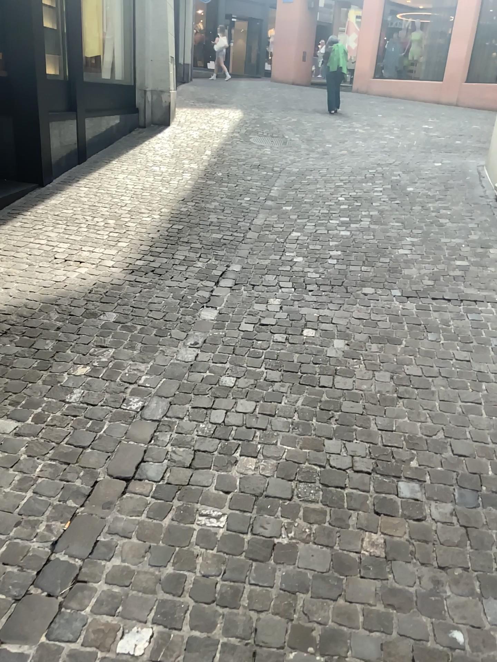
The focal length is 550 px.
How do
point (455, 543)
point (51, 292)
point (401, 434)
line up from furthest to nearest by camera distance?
point (51, 292) > point (401, 434) > point (455, 543)

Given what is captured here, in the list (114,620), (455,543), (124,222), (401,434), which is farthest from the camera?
(124,222)

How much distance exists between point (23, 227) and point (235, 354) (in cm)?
266

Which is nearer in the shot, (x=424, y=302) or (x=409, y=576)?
(x=409, y=576)

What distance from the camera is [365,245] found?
4629mm

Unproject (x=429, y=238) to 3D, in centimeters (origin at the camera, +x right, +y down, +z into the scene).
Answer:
(157, -74, 475)

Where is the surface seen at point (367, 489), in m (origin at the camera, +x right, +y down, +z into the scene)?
(0.48, 0.65, 2.18)

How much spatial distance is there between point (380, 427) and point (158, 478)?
1037 millimetres

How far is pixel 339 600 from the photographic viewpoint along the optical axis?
1.73m

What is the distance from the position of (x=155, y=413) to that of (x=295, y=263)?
208cm

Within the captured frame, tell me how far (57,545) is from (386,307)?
2.51 metres

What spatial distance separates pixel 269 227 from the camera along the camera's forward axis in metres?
4.97

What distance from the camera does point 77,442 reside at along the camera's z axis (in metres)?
2.38

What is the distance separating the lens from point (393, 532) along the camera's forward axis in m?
1.98

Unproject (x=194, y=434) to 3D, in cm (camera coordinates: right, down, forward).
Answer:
(-24, 50, 247)

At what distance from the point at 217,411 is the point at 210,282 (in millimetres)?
1512

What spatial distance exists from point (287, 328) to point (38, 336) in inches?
57.5

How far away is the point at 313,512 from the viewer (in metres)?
2.06

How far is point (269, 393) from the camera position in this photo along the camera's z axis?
2.77 metres

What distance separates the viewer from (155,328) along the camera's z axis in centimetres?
332

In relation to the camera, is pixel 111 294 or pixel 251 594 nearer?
pixel 251 594

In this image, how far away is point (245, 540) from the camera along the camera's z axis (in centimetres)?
194

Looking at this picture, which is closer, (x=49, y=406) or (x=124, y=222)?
(x=49, y=406)
